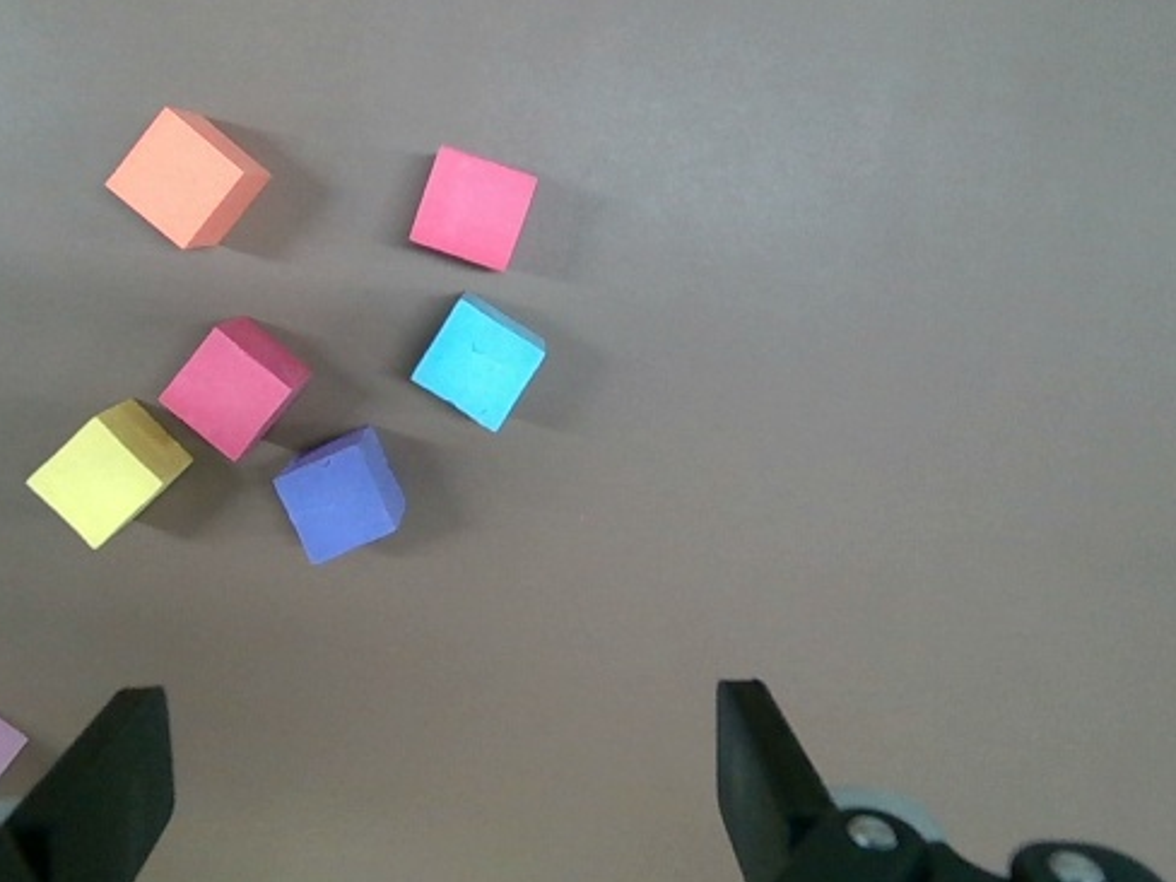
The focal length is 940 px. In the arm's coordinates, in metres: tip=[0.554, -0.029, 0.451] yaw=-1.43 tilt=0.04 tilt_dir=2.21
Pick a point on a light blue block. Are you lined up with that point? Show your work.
Light blue block: pixel (483, 357)
Spot straight below the gripper: (508, 364)
Gap right in the picture ~ -0.016 m
Gap up in the picture ~ 0.004 m
Picture right, in the arm's axes = (cos(yaw), sin(yaw)) = (cos(-1.43), sin(-1.43)) = (0.140, -0.990)
Picture up, in the arm's axes = (-sin(yaw), cos(yaw)) = (0.990, 0.140)
Move = gap right * picture right + gap up * picture up = -0.016 * (0.140, -0.990) + 0.004 * (0.990, 0.140) = (0.002, 0.016) m
Goal = tip + move = (0.554, -0.029) + (0.002, 0.016) = (0.556, -0.013) m
Length of the move = sqrt(0.002**2 + 0.016**2) = 0.016 m
Lined up (within 0.02 m)? 0.016 < 0.02, so yes
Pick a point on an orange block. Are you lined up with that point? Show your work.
Orange block: pixel (189, 177)
Spot straight below the gripper: (508, 364)
Gap right in the picture ~ -0.183 m
Gap up in the picture ~ 0.113 m
Picture right, in the arm's axes = (cos(yaw), sin(yaw)) = (cos(-1.43), sin(-1.43)) = (0.140, -0.990)
Picture up, in the arm's axes = (-sin(yaw), cos(yaw)) = (0.990, 0.140)
Move = gap right * picture right + gap up * picture up = -0.183 * (0.140, -0.990) + 0.113 * (0.990, 0.140) = (0.086, 0.197) m
Goal = tip + move = (0.554, -0.029) + (0.086, 0.197) = (0.640, 0.168) m
Length of the move = sqrt(0.086**2 + 0.197**2) = 0.215 m
Lined up (within 0.02 m)? 0.215 >= 0.02, so no
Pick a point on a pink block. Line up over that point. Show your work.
Pink block: pixel (242, 377)
Spot straight below the gripper: (508, 364)
Gap right in the picture ~ -0.161 m
Gap up in the picture ~ -0.006 m
Picture right, in the arm's axes = (cos(yaw), sin(yaw)) = (cos(-1.43), sin(-1.43)) = (0.140, -0.990)
Picture up, in the arm's axes = (-sin(yaw), cos(yaw)) = (0.990, 0.140)
Move = gap right * picture right + gap up * picture up = -0.161 * (0.140, -0.990) + (-0.006) * (0.990, 0.140) = (-0.028, 0.159) m
Goal = tip + move = (0.554, -0.029) + (-0.028, 0.159) = (0.526, 0.130) m
Length of the move = sqrt((-0.028)**2 + 0.159**2) = 0.161 m
Lined up already (within 0.02 m)? 0.161 >= 0.02, so no
